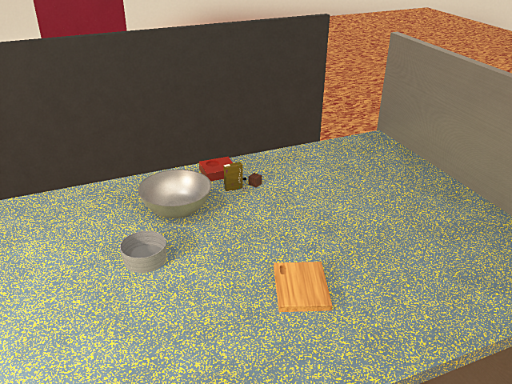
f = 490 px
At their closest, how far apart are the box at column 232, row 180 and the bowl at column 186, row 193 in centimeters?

4.7 centimeters

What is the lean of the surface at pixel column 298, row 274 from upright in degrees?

90 deg

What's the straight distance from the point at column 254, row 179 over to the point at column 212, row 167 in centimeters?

10.7 centimeters

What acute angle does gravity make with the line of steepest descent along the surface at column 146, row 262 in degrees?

4 deg

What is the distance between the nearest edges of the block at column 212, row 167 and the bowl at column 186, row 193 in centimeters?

5.7 centimeters

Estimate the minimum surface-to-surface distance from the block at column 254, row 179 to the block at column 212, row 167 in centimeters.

4.3 centimeters

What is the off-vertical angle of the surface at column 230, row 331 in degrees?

90 deg

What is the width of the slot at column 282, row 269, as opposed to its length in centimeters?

1.0 centimeters

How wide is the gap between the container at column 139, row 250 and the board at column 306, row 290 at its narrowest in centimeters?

18.7 centimeters

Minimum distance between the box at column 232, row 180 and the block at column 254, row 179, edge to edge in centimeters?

1.8 centimeters

